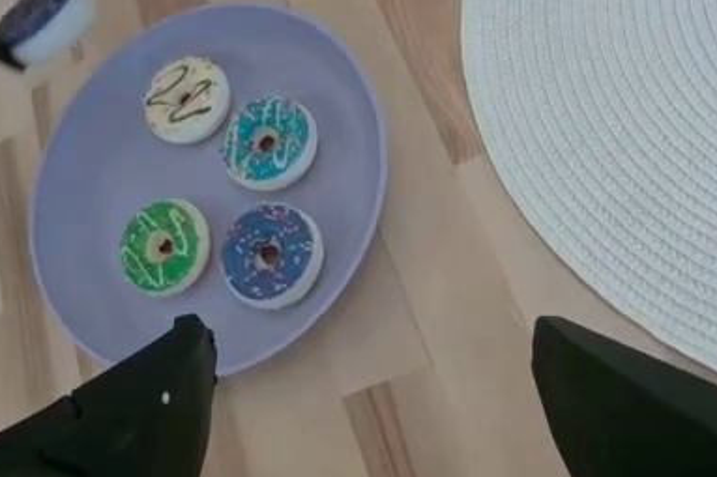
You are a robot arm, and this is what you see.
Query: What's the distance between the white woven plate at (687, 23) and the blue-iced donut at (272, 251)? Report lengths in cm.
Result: Roughly 20.9 cm.
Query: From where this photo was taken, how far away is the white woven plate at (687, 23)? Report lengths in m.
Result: It's roughly 0.264 m from the lens.
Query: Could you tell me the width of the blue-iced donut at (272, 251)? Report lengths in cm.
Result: Looks like 4.8 cm.
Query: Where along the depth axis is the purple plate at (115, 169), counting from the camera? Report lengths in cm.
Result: Roughly 33.9 cm.
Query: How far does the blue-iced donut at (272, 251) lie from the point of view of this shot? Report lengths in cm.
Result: I'd say 28.2 cm.
